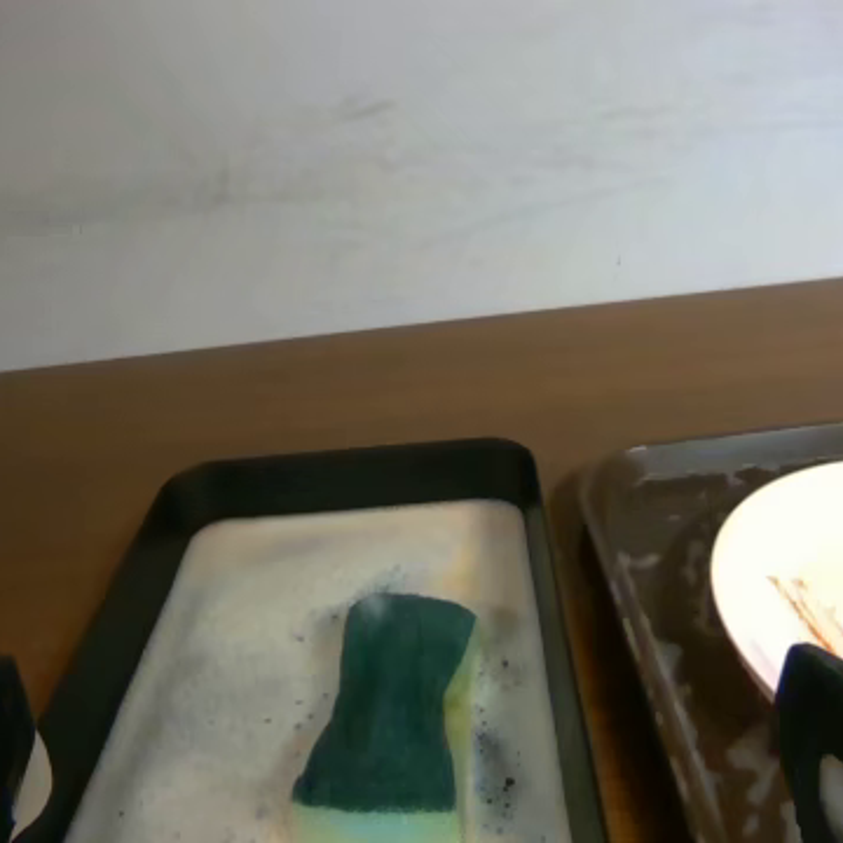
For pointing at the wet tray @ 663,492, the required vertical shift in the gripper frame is down.
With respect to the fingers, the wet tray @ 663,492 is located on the right.
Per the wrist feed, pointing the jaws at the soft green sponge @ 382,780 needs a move down.
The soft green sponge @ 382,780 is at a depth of 23.5 cm.
